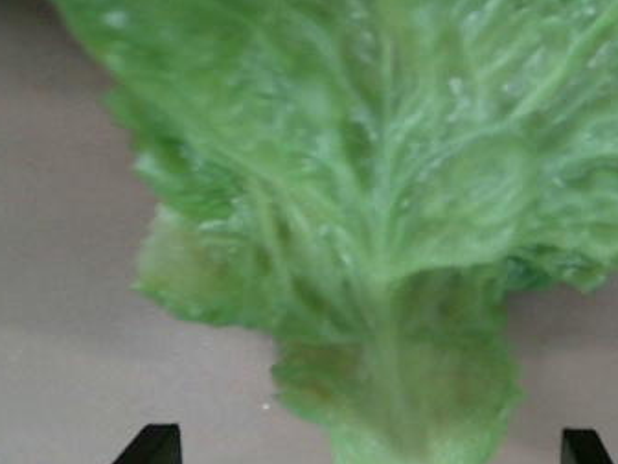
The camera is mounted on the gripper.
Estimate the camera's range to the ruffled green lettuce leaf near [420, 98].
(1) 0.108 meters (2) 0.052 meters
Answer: 1
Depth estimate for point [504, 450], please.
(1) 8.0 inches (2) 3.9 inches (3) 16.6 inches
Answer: 1
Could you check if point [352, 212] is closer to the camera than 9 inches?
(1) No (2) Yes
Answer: 2
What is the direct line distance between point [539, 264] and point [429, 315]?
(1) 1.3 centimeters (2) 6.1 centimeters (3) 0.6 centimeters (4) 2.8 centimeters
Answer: 4
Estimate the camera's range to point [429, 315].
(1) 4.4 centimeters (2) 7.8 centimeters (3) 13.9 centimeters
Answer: 3
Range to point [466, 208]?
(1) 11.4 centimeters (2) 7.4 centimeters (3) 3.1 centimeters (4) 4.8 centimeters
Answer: 1
